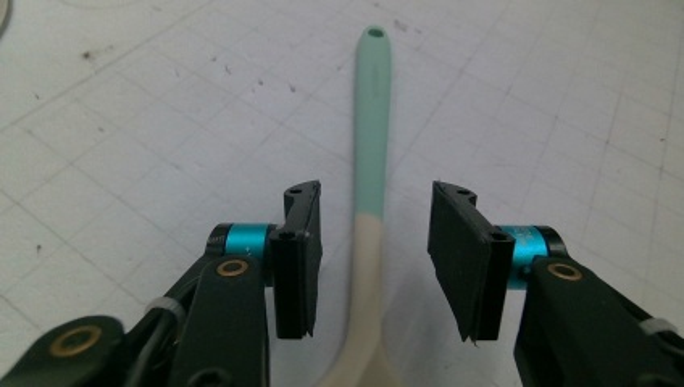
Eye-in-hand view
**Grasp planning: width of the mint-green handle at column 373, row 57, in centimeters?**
approximately 1.4 centimeters

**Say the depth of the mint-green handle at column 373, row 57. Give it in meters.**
approximately 0.162 meters

